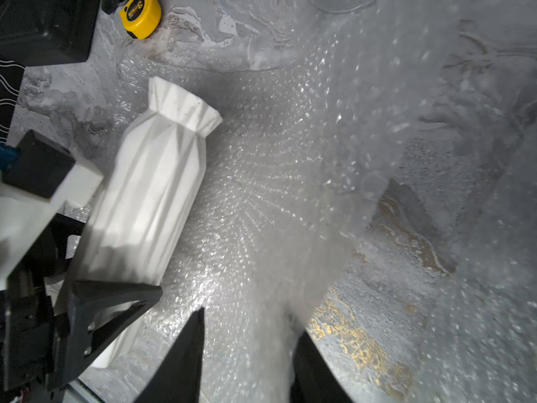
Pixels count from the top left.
If the round yellow tape measure were removed, would the number of items to the left of the gripper, from the camera's view, go down?
Yes.
If the round yellow tape measure were pushed directly away from the centre of the photo, which way would it move in the image, right or left?
Left.
